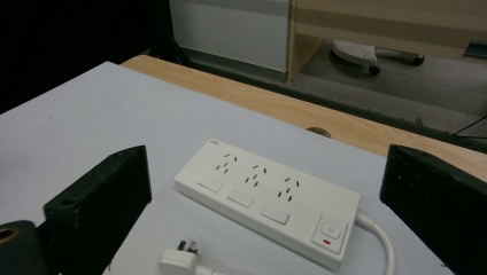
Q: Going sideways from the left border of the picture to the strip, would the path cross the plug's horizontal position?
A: yes
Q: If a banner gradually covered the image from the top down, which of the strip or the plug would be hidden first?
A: the strip
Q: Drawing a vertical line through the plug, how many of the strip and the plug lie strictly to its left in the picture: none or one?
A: none
